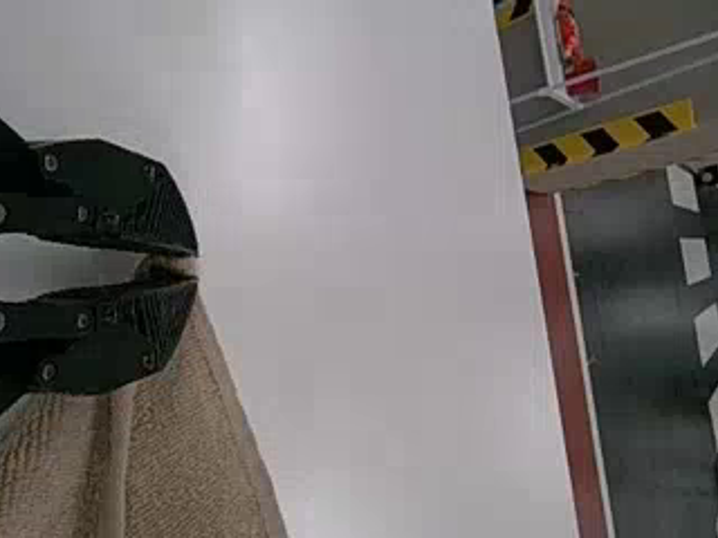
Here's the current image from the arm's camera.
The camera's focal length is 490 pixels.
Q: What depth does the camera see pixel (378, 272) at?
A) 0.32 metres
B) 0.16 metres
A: A)
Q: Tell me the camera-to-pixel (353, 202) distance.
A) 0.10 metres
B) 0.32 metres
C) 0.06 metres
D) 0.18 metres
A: B)
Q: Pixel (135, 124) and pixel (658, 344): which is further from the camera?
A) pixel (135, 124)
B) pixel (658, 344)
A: B)
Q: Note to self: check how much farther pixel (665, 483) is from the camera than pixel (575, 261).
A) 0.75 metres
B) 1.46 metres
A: A)
